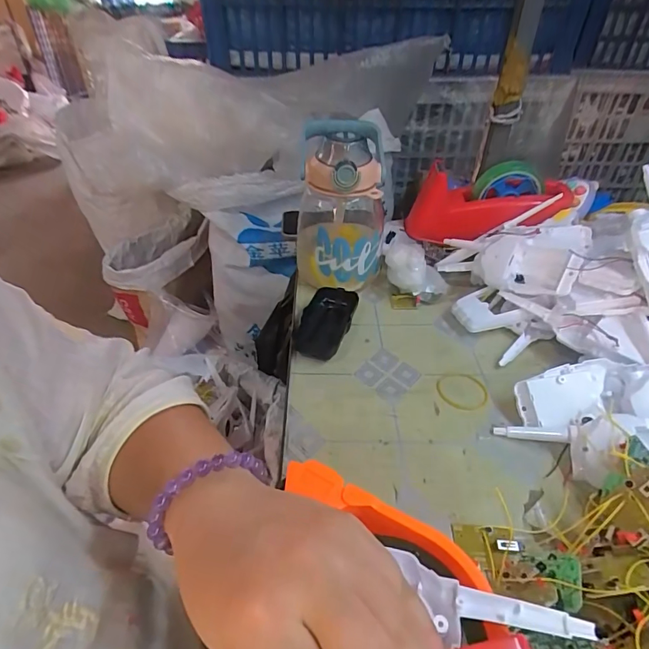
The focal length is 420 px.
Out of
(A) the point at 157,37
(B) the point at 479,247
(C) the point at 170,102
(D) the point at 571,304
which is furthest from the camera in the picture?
(A) the point at 157,37

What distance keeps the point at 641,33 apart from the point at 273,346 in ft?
3.567

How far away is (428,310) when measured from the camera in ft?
1.715

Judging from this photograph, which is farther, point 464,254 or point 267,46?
point 267,46

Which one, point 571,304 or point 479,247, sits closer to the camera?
point 571,304

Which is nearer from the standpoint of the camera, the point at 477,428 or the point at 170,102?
the point at 477,428

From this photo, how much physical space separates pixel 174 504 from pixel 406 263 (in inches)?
15.05

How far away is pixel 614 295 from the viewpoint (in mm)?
409

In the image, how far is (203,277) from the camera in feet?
3.418

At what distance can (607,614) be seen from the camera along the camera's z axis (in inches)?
9.94

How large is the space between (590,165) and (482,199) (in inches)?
31.90

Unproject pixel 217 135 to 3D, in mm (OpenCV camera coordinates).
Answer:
(-192, -337, 754)

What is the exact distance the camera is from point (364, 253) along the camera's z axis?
51.1 cm

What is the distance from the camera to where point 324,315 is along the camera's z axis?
0.500m

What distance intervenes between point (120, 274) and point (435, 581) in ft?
3.086

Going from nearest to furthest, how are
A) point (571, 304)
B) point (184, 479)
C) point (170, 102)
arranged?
point (184, 479) < point (571, 304) < point (170, 102)

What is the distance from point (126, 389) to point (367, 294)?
1.064ft

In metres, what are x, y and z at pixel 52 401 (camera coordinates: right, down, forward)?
(-0.163, 0.046, 0.253)

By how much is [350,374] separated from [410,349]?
0.263 ft

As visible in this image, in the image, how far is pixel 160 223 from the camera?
106.8cm

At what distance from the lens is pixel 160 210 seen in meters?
1.067

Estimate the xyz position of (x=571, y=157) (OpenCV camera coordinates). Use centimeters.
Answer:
(65.2, -44.1, 111.4)

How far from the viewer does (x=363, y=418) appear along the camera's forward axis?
39.1cm
